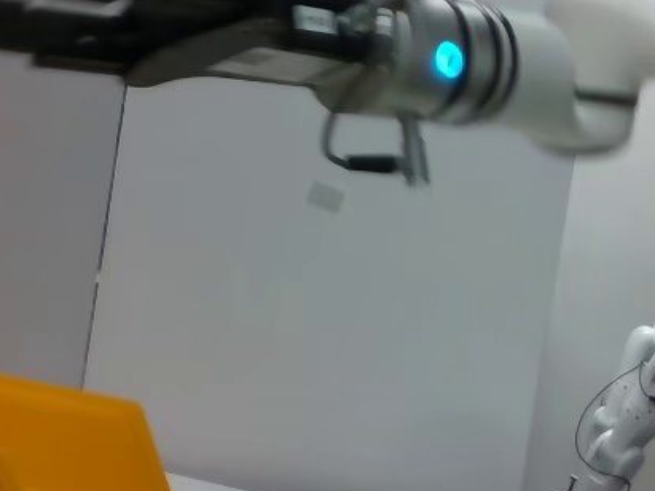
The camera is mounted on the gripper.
Need depth of the surface at x=281, y=91 from the camera. Answer in cm.
83.9 cm
Estimate the distance between the camera and the surface at x=475, y=453. Answer in cm.
81.9 cm
What distance separates the surface at x=520, y=286 from the camera, in cm?
81.2 cm
